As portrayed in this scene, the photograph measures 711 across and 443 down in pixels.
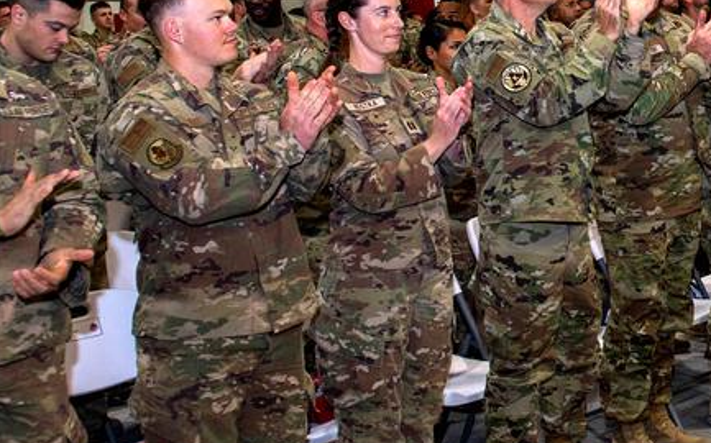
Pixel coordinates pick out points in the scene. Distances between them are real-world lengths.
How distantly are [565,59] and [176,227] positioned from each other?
4.34ft

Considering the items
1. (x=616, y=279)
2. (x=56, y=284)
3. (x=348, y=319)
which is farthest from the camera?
(x=616, y=279)

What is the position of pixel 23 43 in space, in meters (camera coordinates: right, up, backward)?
(-1.01, 0.54, -4.84)

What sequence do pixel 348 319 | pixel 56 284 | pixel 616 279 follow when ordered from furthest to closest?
1. pixel 616 279
2. pixel 348 319
3. pixel 56 284

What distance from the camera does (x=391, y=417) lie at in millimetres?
3878

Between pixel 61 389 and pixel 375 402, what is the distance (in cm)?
92

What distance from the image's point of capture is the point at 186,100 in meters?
3.46

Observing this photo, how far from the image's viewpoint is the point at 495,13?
14.2ft

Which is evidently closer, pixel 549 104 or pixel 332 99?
pixel 332 99

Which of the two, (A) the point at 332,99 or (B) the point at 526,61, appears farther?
(B) the point at 526,61

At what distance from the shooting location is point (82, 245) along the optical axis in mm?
3176

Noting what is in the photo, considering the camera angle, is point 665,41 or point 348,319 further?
point 665,41

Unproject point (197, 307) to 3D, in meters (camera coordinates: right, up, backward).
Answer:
(-0.34, -0.19, -3.36)

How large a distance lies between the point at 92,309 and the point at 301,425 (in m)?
0.94

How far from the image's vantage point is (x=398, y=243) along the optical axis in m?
3.84

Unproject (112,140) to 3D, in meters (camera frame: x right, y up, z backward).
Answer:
(-0.52, 0.17, -3.38)

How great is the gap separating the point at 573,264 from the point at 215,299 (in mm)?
1334

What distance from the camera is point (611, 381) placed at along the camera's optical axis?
489 centimetres

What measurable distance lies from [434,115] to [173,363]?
1057mm

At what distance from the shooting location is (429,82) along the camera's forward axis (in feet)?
13.6

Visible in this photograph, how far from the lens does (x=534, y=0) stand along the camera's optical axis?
4287mm

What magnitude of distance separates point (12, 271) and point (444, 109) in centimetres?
116

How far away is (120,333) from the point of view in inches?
167
